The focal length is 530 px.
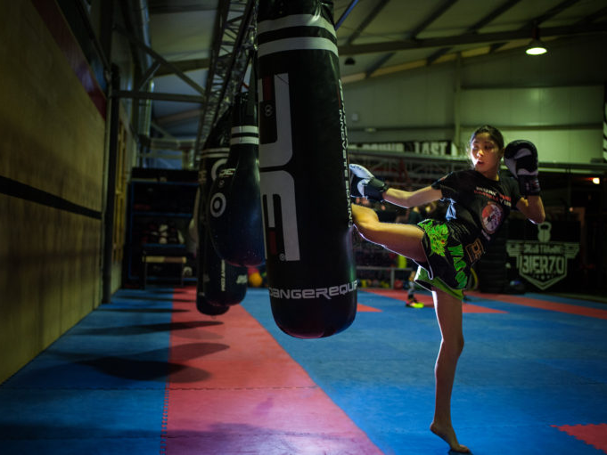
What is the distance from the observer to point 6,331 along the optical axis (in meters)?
3.67

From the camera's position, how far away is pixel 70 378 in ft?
12.3

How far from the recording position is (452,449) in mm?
2518

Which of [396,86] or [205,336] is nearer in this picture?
[205,336]

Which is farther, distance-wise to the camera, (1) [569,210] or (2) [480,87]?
(2) [480,87]

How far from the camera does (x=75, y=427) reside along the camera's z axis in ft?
8.95

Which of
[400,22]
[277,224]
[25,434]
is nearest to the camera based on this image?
[277,224]

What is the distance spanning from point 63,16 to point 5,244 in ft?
7.77

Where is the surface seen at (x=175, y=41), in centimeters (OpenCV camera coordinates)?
(-262, -380, 1090)

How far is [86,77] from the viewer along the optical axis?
239 inches

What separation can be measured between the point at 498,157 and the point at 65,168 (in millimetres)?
4091

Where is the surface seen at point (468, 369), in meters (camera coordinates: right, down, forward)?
(1.35, 1.16, 4.37)

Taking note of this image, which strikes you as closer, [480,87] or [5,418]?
[5,418]

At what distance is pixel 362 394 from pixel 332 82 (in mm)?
2206

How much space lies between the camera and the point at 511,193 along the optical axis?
9.40ft

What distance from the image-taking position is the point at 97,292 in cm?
798

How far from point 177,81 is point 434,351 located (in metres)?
11.2

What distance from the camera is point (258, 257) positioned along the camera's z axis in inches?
130

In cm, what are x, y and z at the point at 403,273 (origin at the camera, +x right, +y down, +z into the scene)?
(265, 123, 1421)

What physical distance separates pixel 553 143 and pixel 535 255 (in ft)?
17.2

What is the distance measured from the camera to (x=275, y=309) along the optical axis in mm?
2060

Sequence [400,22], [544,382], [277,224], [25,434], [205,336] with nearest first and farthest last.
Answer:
[277,224] < [25,434] < [544,382] < [205,336] < [400,22]

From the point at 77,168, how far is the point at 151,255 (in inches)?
229
